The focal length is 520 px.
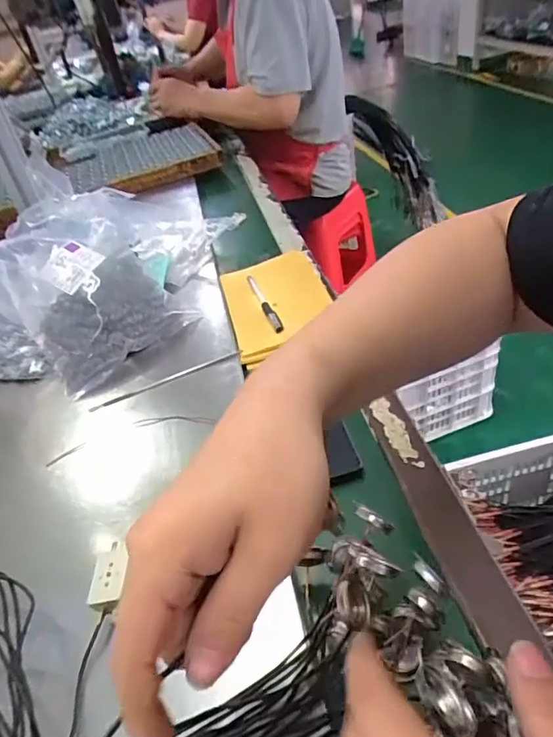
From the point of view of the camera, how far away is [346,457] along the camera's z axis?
434 mm

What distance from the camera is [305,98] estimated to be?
1332 millimetres

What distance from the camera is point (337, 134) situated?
1.591 metres

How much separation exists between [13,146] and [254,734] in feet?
2.923

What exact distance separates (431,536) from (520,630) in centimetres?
8.1

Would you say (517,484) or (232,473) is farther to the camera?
(517,484)

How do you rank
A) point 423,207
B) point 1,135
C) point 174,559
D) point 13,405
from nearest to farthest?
point 174,559, point 13,405, point 1,135, point 423,207

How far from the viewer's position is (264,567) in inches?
7.75

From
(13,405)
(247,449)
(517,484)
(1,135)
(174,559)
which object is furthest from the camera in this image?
(517,484)

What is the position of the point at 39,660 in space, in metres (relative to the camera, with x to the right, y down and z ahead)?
(-0.183, 0.226, 0.400)

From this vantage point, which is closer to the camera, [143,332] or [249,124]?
[143,332]

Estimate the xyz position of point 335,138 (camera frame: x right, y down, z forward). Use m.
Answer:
(0.183, -0.708, 1.588)

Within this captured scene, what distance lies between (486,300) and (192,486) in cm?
24.7

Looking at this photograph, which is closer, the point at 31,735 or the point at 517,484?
the point at 31,735

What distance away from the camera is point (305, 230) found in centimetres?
183.5

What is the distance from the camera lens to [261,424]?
21.8 centimetres

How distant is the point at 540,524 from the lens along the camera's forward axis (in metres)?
0.869

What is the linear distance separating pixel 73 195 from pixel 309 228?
104.1 centimetres

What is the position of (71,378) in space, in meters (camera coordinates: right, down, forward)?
(-0.234, 0.012, 0.589)

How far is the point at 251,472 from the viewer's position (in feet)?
0.675

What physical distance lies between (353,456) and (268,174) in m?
1.357

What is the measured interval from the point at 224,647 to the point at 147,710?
0.034m

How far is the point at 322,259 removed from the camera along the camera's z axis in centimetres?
202.6
